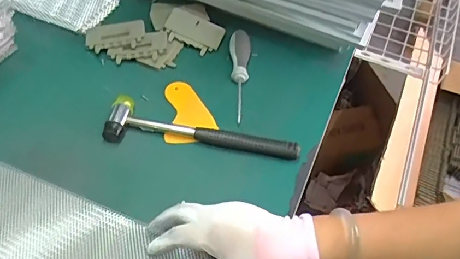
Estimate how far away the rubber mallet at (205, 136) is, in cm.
55.0
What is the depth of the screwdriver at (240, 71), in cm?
60.8
